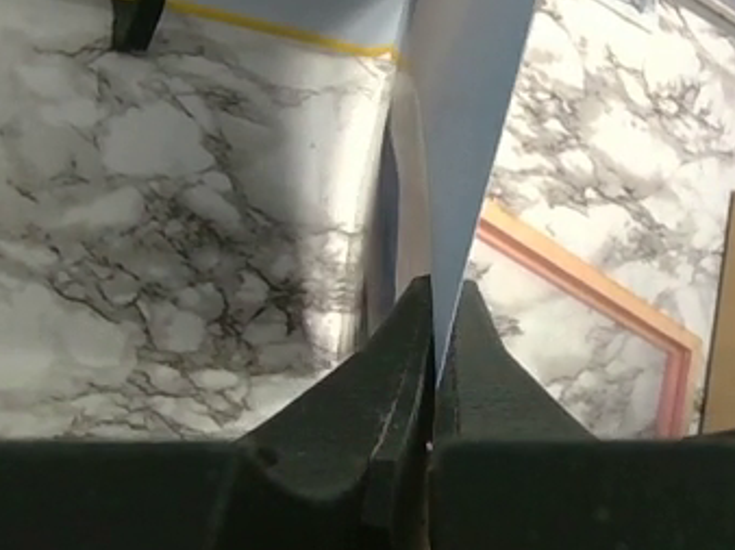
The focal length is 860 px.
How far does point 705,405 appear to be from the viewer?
762 mm

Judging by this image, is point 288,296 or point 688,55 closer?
point 288,296

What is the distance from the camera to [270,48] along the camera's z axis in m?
0.497

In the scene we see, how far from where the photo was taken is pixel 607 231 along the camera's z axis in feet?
2.248

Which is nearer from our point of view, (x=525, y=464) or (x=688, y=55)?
(x=525, y=464)

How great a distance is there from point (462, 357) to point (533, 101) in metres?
0.562

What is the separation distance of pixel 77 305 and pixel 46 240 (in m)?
0.034

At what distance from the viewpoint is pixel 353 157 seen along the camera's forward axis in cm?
53.0

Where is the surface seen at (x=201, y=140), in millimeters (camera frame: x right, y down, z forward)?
(-88, -73, 469)

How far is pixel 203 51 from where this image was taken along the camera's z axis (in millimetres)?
471

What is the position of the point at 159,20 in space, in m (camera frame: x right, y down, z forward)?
(-0.101, -0.125, 0.423)

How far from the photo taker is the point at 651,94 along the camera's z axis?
0.734m

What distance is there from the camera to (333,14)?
0.480m

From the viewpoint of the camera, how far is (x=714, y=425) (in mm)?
768

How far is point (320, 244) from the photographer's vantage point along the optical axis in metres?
0.513

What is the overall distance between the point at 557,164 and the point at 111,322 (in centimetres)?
36.1

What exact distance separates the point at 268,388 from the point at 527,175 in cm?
26.0

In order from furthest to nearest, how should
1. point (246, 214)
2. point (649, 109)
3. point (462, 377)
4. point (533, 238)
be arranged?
point (649, 109) > point (533, 238) > point (246, 214) > point (462, 377)

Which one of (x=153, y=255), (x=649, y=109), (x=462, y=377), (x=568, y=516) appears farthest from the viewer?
(x=649, y=109)

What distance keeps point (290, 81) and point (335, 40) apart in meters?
0.036

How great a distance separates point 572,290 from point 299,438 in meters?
0.597

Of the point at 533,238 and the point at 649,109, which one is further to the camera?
the point at 649,109

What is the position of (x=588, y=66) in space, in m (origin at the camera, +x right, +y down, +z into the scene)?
(0.183, -0.173, 0.681)
